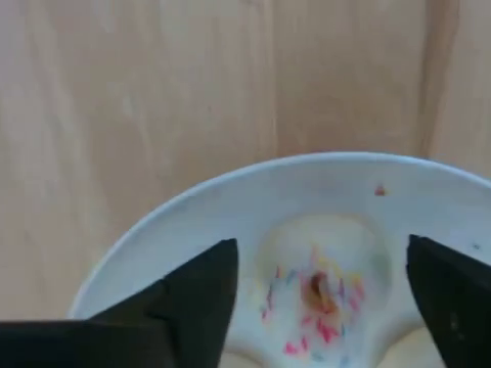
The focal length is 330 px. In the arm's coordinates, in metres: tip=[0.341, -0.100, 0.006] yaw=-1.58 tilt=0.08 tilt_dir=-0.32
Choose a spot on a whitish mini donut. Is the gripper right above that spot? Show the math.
Whitish mini donut: at (316, 296)
Spot straight below the gripper: (317, 236)
Gap right in the picture: about 0.000 m
Gap up in the picture: about -0.026 m
Picture right, in the arm's axes = (cos(yaw), sin(yaw)) = (cos(-1.58), sin(-1.58)) = (-0.009, -1.000)
Picture up, in the arm's axes = (-sin(yaw), cos(yaw)) = (1.000, -0.009)
Move = gap right * picture right + gap up * picture up = 0.000 * (-0.009, -1.000) + (-0.026) * (1.000, -0.009) = (-0.026, 0.000) m
Goal = tip + move = (0.341, -0.100) + (-0.026, 0.000) = (0.315, -0.100) m
Length of the move = sqrt((-0.026)^2 + 0.000^2) = 0.026 m
Lined up (within 0.02 m)? 0.026 >= 0.02, so no
